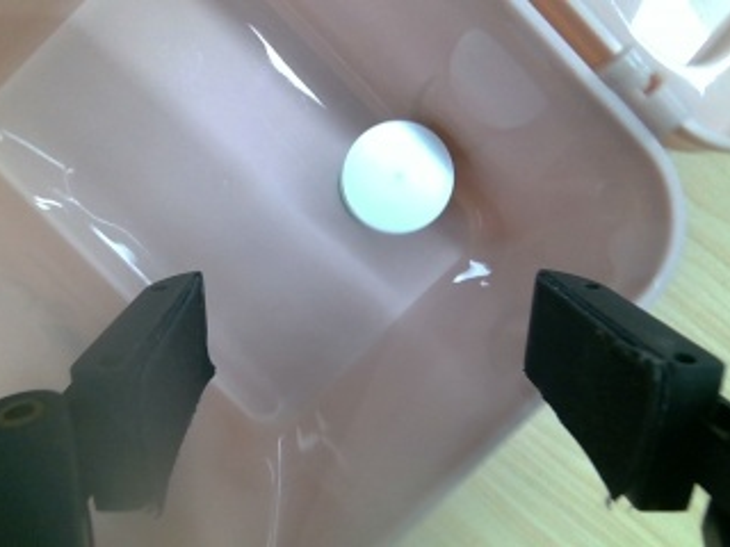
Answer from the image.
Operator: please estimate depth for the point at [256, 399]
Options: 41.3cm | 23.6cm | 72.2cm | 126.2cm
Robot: 23.6cm
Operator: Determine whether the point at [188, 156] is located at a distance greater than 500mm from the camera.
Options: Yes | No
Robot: No
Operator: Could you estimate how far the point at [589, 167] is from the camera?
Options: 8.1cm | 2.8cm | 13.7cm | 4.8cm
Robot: 13.7cm
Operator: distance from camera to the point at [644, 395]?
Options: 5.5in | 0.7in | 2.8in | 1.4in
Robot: 2.8in
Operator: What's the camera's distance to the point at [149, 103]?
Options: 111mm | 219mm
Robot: 219mm
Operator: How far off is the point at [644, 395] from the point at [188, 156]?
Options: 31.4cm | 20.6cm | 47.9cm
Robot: 20.6cm
